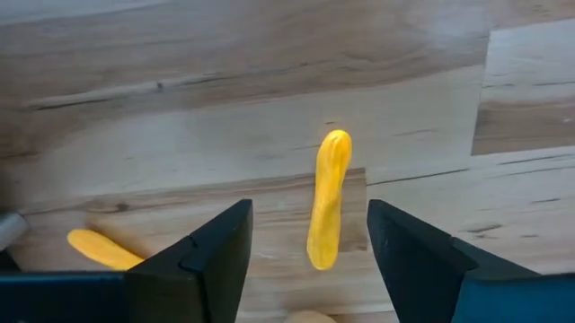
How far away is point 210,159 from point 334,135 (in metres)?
0.050

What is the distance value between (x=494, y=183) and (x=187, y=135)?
122 mm

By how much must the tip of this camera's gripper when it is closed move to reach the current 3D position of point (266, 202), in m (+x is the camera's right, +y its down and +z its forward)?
(-0.020, -0.003, 0.015)

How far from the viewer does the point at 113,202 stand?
0.129 m

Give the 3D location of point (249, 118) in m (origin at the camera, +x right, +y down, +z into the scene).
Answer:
(-0.015, -0.017, 0.107)

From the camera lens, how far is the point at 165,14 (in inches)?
3.63

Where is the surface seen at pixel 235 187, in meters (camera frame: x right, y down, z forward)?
(-0.022, 0.010, 0.121)

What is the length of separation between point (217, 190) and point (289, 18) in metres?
0.072

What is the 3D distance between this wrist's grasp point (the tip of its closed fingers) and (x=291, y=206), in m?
0.018

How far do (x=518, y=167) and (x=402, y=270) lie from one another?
69 millimetres

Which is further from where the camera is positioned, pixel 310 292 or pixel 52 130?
pixel 310 292

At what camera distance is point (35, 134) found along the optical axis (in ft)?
0.377

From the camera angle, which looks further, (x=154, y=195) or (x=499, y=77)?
(x=154, y=195)

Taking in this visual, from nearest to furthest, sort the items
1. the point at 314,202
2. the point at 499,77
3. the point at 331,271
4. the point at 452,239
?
the point at 452,239 → the point at 499,77 → the point at 314,202 → the point at 331,271

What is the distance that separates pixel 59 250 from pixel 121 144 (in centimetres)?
7.7

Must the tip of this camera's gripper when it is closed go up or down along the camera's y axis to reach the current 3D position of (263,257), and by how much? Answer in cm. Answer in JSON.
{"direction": "down", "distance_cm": 2.6}

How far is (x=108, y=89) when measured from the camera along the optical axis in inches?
4.12

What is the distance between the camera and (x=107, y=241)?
0.134 m

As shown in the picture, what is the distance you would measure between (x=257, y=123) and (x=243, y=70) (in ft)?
0.064

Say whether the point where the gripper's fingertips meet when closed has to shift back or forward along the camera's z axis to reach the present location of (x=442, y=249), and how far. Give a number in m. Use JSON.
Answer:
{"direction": "back", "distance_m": 0.041}

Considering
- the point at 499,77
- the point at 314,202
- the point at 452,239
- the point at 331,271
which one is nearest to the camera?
the point at 452,239

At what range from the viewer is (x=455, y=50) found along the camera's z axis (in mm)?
93

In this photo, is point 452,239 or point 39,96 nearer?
point 452,239

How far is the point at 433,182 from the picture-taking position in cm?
11.5

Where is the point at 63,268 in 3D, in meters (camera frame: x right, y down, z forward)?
(-0.119, 0.055, 0.151)

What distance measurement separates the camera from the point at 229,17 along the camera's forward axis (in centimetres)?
9.2

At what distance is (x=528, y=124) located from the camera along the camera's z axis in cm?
10.2
